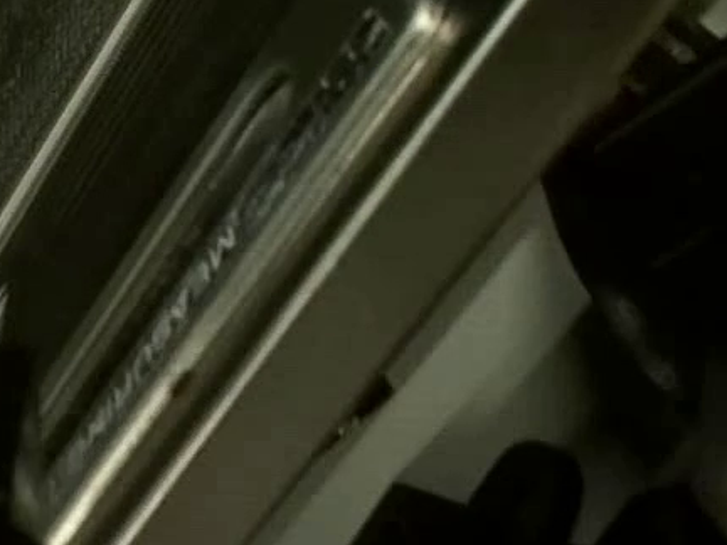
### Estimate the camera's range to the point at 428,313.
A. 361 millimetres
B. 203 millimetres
B

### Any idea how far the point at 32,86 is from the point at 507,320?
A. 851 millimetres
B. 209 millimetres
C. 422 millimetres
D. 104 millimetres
A

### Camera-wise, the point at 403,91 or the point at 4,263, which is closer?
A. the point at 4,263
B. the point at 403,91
B

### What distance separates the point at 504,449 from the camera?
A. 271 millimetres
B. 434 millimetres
A

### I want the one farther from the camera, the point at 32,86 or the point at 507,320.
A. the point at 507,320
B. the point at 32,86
B

